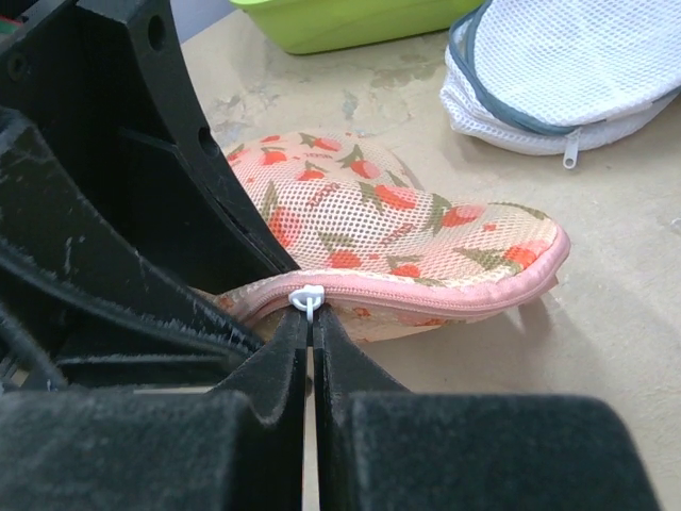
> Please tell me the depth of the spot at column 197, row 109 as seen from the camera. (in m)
Estimated at 0.126 metres.
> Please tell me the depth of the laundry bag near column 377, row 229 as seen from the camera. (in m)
Estimated at 0.226 metres.
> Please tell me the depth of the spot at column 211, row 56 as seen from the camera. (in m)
Estimated at 0.548 metres.
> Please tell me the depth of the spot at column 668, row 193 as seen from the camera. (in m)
Estimated at 0.285 metres.
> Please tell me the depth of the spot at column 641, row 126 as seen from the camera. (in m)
Estimated at 0.300 metres.
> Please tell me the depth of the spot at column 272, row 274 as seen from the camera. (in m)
Estimated at 0.147 metres.
